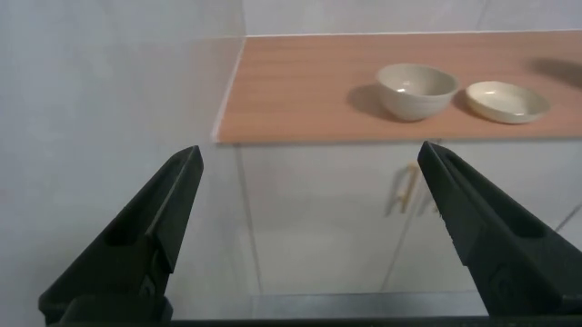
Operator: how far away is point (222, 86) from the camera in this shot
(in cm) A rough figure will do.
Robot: 58 centimetres
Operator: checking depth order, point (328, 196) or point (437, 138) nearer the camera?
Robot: Point (437, 138)
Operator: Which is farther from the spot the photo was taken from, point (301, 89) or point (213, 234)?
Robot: Point (301, 89)
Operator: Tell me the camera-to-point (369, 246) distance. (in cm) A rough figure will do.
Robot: 82 centimetres
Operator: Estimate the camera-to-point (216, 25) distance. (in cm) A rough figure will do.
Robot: 54 centimetres
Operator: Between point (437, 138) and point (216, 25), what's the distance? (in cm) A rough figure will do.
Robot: 45 centimetres
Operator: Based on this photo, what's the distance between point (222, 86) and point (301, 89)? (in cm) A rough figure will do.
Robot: 19 centimetres
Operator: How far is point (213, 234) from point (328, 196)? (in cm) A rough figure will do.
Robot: 27 centimetres
